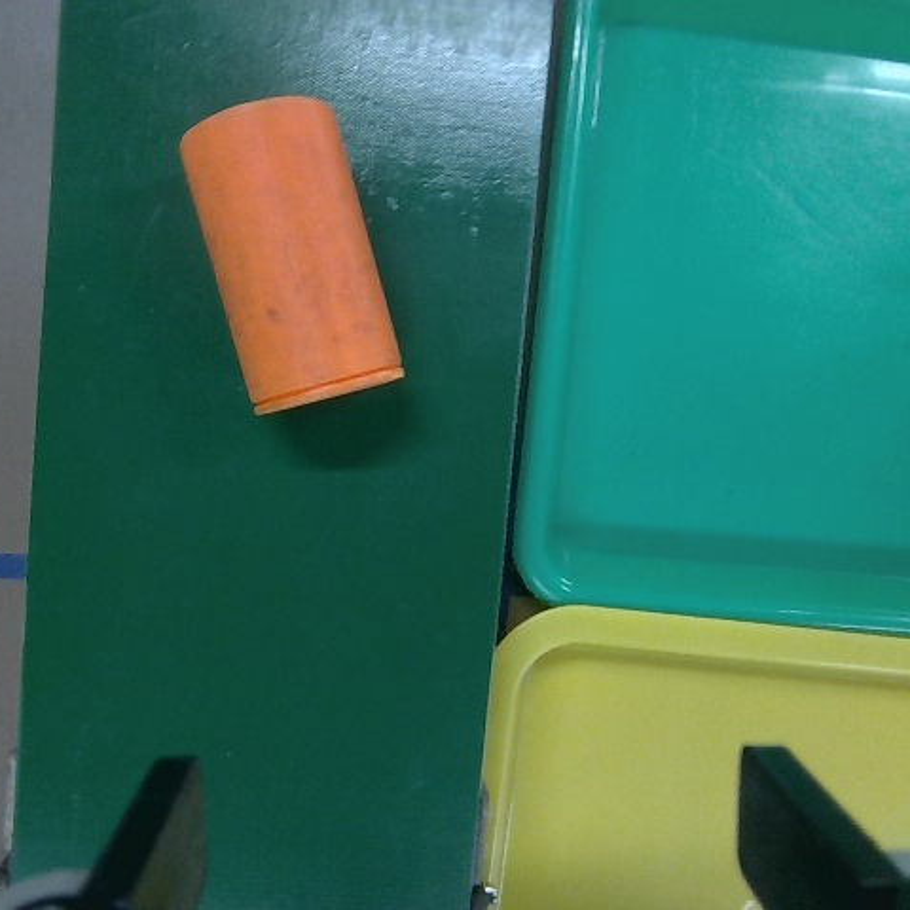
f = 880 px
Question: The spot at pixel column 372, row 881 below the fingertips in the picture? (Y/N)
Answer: Y.

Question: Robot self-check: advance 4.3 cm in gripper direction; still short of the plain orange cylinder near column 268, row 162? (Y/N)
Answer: Y.

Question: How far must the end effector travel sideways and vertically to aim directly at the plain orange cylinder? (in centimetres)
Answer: 4.7 cm to the left and 12.7 cm up.

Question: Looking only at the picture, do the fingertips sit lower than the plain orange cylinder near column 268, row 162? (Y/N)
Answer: Y.

